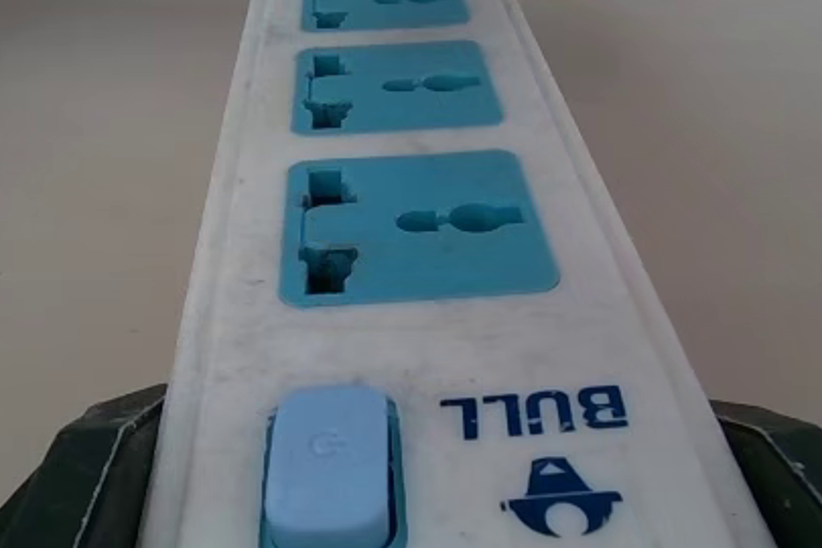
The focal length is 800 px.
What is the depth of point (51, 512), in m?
0.067
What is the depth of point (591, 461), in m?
0.072
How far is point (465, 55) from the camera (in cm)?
14.0
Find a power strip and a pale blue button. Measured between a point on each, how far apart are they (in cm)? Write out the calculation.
Power strip: at (453, 518), depth ≈ 6.8 cm
Pale blue button: at (325, 473), depth ≈ 6.9 cm
Gap in the image plane ≈ 1.2 cm
Depth gap = 6.9 − 6.8 = 0.1 cm
Total distance = √(gap in the image plane² + depth gap²) = √(1.2² + 0.1²) = 1.2 cm
